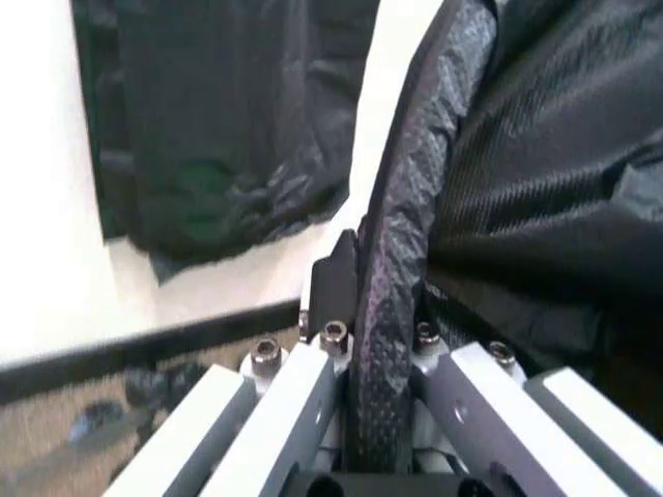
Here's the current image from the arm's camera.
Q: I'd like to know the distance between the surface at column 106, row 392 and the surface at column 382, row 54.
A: 54.5 cm
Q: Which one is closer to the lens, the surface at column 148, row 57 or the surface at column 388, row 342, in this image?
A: the surface at column 388, row 342
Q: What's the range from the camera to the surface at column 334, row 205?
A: 49.4 cm
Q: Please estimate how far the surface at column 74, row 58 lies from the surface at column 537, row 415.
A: 41.1 cm
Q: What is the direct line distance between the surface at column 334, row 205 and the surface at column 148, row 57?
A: 27.1 cm
